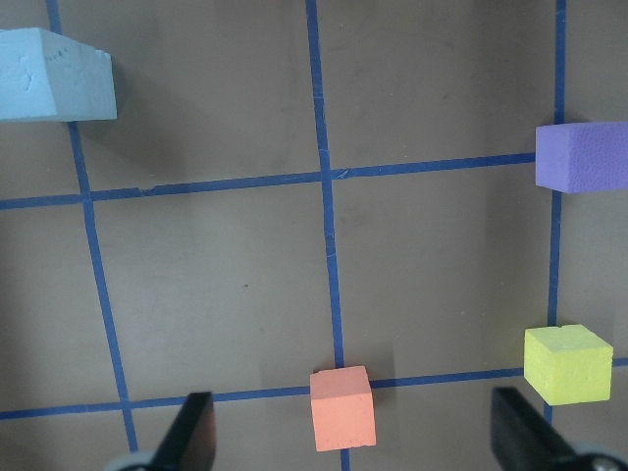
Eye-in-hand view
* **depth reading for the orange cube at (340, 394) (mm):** 453
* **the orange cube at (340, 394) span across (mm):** 59
